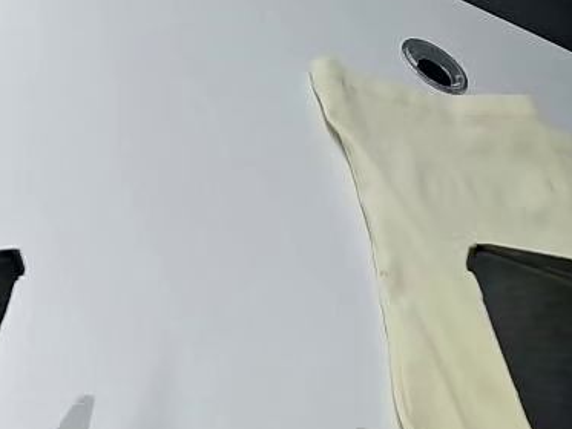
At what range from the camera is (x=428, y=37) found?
397 millimetres

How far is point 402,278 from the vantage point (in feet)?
0.734

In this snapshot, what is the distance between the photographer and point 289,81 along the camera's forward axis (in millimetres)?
285

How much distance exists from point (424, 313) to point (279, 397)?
8.7 centimetres

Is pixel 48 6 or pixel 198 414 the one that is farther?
pixel 48 6

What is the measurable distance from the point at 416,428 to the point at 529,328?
11.7cm

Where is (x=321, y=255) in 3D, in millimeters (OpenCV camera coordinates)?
(16, 19, 214)

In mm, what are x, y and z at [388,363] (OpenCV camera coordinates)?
(43, 63, 191)

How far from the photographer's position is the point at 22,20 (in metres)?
0.230

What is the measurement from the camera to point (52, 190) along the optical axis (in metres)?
0.181

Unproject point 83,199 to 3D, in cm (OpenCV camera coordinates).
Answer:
(-8.0, -0.6, 18.4)

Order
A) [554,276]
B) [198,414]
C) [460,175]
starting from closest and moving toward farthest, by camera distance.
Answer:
[554,276]
[198,414]
[460,175]

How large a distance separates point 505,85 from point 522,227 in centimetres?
16.4

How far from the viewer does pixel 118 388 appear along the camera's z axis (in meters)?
0.147

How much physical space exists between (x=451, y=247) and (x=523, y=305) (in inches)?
6.91

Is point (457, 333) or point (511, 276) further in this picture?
point (457, 333)

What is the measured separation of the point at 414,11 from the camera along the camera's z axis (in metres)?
0.417

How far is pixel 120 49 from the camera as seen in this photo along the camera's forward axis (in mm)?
245

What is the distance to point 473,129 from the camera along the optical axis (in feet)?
1.107

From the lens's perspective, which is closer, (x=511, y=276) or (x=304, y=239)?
(x=511, y=276)

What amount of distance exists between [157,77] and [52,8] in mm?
63

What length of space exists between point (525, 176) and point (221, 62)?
0.716 ft

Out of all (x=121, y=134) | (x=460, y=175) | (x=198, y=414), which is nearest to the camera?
(x=198, y=414)
